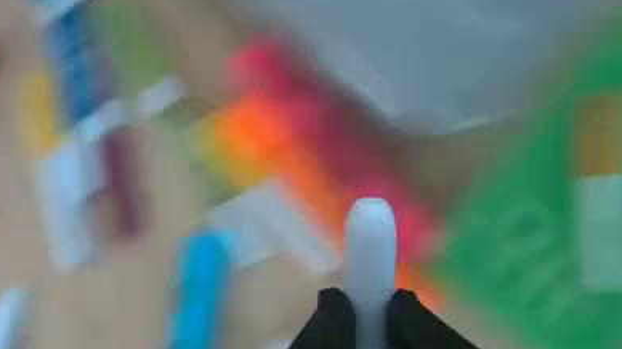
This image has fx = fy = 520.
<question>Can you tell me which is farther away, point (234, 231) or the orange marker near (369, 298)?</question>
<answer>point (234, 231)</answer>
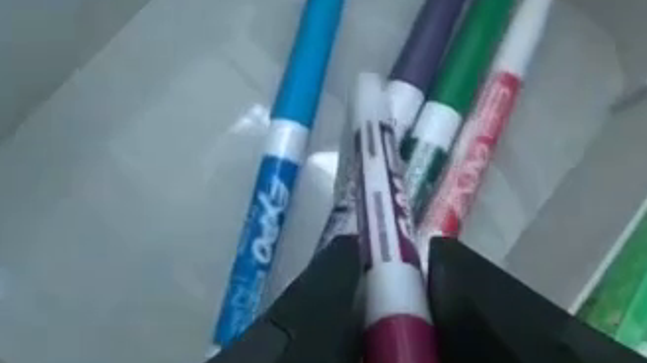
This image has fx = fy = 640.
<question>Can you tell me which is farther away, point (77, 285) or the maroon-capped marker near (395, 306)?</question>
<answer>point (77, 285)</answer>
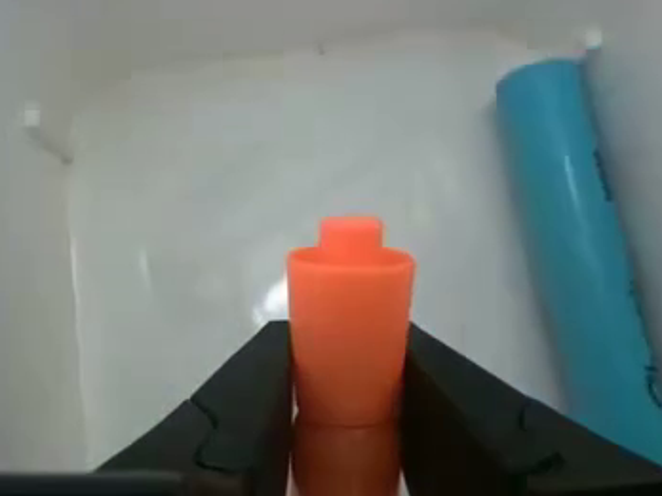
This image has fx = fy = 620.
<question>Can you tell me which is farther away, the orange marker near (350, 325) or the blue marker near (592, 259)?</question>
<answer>the blue marker</answer>
